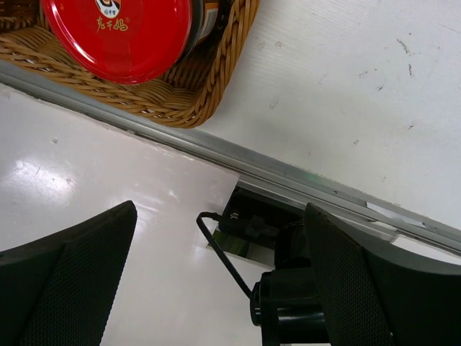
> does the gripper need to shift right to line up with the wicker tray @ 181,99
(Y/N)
N
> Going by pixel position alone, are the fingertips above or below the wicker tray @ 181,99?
below
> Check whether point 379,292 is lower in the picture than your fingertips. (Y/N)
Y
